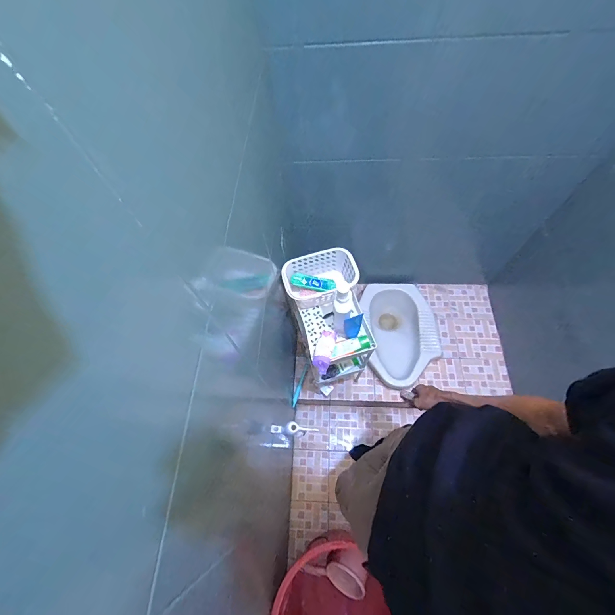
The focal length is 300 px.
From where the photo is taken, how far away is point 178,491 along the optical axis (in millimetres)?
1152

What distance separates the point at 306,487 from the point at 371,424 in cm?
41.2

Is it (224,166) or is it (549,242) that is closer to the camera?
(224,166)

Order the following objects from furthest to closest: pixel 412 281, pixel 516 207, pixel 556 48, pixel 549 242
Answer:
pixel 412 281, pixel 549 242, pixel 516 207, pixel 556 48

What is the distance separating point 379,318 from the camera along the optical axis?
1.609m

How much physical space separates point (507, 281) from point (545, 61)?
1.042 m

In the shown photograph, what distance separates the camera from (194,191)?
1.031 metres

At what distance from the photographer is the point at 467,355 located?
1431 mm

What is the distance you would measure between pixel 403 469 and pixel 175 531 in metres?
0.960

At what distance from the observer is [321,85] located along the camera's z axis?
2.662ft

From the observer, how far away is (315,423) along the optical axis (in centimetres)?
146.4

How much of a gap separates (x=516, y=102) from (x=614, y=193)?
52.8 cm

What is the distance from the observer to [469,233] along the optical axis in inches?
54.14

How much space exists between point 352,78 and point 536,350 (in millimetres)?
1411

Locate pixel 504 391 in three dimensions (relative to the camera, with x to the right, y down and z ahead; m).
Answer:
(0.885, 0.375, 1.347)

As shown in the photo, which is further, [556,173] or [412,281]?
[412,281]

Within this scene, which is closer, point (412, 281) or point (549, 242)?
point (549, 242)

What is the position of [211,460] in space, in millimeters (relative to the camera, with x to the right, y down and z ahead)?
(-411, 655, 1279)

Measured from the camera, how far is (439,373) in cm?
139.4

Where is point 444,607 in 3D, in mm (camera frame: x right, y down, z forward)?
(158, 347, 347)

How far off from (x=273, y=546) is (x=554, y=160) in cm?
172.8

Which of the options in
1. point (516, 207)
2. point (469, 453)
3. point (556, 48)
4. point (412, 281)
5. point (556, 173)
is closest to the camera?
point (469, 453)

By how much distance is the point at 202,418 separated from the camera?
1328 mm
